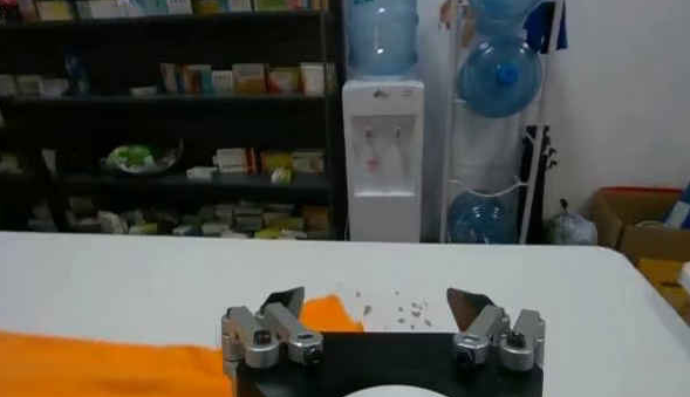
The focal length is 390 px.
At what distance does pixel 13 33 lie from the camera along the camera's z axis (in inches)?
75.16

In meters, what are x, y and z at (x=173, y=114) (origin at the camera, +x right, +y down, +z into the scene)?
(-0.834, -0.411, 1.926)

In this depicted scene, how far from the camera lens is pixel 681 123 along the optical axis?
5.208 ft

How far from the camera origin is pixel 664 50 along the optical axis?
1495mm

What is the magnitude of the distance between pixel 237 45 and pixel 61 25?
0.705 m

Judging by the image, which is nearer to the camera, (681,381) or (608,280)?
(681,381)

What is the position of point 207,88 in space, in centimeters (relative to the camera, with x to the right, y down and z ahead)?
(-61.2, -49.2, 176.5)

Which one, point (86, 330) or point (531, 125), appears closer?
point (86, 330)

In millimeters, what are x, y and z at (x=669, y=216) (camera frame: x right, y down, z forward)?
(1356, 73, 1560)

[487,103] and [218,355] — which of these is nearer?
[218,355]

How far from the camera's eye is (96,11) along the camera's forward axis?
161.4 centimetres

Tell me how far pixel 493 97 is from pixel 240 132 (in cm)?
117.8

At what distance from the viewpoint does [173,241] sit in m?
0.611

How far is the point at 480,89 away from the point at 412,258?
0.985m

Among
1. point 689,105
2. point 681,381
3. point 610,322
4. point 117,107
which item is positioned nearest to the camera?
point 681,381

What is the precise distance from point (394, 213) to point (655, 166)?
3.958 feet

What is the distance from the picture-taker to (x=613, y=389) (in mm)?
327

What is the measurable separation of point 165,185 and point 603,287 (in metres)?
1.733

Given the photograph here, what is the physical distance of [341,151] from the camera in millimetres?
1822

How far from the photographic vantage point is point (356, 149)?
1488 mm

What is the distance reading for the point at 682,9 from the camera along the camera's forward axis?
4.703 feet

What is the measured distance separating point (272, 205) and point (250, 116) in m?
0.447

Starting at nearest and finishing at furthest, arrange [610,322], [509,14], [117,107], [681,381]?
[681,381]
[610,322]
[509,14]
[117,107]
